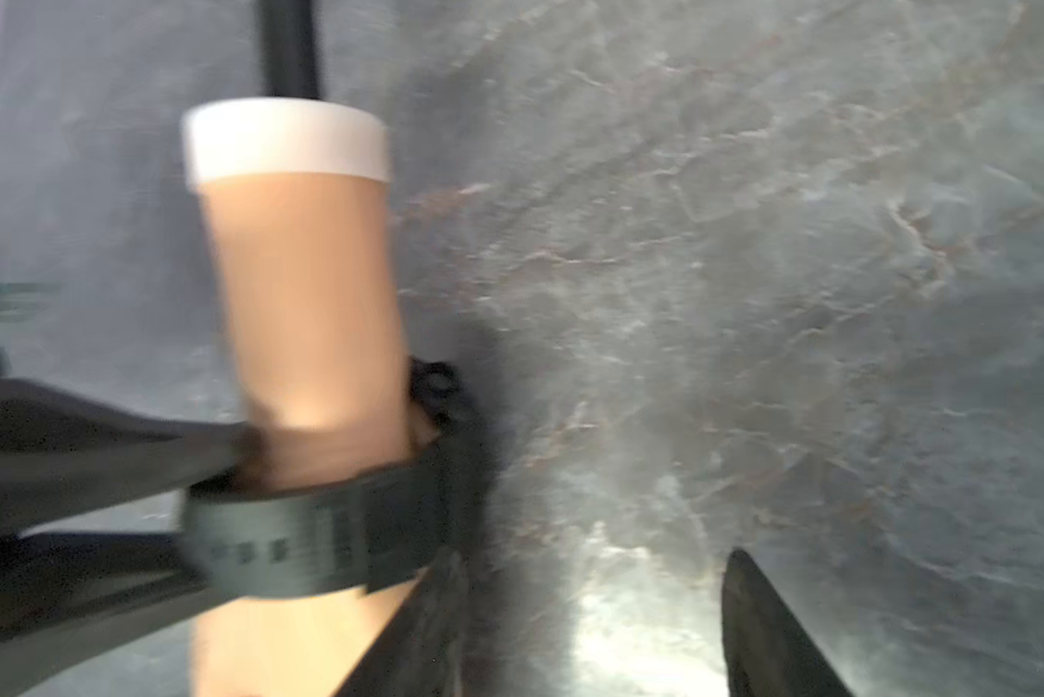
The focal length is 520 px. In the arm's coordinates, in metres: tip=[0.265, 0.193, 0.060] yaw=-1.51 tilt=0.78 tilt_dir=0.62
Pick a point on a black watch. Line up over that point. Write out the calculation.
Black watch: pixel (358, 532)
Where the gripper would land: (679, 525)
Gap right in the picture ≈ -0.059 m
Gap up in the picture ≈ 0.003 m
Picture right, in the arm's axes = (cos(yaw), sin(yaw)) = (cos(-1.51), sin(-1.51)) = (0.061, -0.998)
Picture up, in the arm's axes = (-sin(yaw), cos(yaw)) = (0.998, 0.061)
Move = gap right × picture right + gap up × picture up = -0.059 × (0.061, -0.998) + 0.003 × (0.998, 0.061) = (-0.001, 0.059) m
Goal = tip + move = (0.265, 0.193) + (-0.001, 0.059) = (0.264, 0.252) m
Distance to move = √((-0.001)² + 0.059²) = 0.059 m
Already lined up (within 0.02 m)? 0.059 ≥ 0.02, so no
